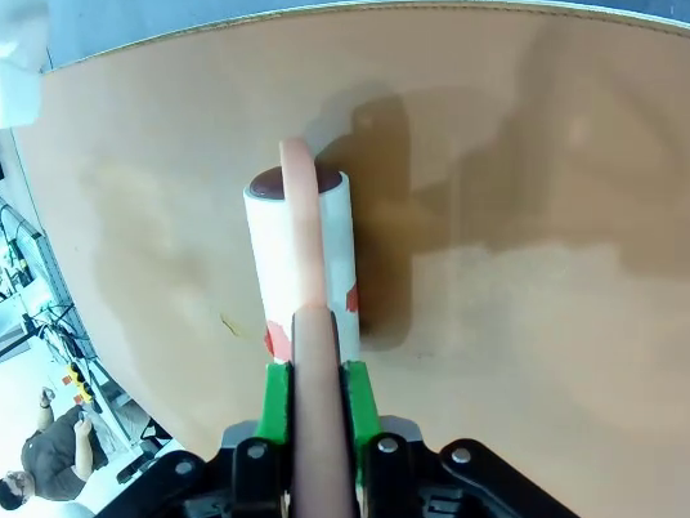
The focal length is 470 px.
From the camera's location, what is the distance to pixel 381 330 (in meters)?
0.239

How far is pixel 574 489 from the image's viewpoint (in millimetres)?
190

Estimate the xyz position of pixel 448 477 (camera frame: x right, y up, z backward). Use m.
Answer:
(0.024, -0.050, -0.098)

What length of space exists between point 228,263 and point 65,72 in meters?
0.278

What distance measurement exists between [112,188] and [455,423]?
0.361 metres

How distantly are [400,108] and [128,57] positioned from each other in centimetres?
22.9

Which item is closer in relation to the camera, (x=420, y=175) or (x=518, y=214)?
(x=518, y=214)

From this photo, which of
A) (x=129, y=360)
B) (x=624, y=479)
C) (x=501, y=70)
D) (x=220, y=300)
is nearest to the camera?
(x=501, y=70)

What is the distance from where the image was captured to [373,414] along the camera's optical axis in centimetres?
12.2

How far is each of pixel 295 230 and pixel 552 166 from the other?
95 mm

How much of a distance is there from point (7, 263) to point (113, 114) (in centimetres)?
250.0

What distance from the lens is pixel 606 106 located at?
12.4 cm

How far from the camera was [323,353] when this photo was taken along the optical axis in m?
0.150

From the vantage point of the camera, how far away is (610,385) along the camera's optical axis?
15.9 centimetres

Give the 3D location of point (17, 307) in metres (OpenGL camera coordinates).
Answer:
(-1.314, -0.175, -1.543)

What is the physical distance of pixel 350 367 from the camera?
142 millimetres

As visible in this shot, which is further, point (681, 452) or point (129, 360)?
point (129, 360)

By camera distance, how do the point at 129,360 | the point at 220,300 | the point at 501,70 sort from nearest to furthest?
the point at 501,70
the point at 220,300
the point at 129,360

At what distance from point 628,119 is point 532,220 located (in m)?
0.052

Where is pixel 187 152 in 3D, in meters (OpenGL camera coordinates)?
(-0.103, 0.071, -0.289)

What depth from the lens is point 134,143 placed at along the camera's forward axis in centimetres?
33.5

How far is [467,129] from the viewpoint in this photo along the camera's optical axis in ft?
0.531

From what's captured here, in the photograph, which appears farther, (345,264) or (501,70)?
(345,264)
